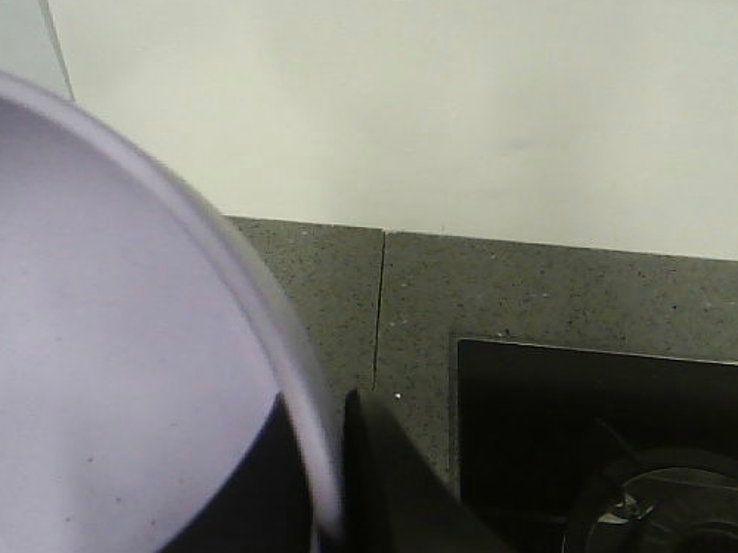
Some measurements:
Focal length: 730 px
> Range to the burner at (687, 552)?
That's 17.1 in.
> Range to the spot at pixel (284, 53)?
That's 19.3 in.
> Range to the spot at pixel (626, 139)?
That's 20.8 in.
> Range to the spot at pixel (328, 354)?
That's 20.7 in.
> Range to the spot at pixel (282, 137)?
That's 21.6 in.
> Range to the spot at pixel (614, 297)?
That's 22.4 in.
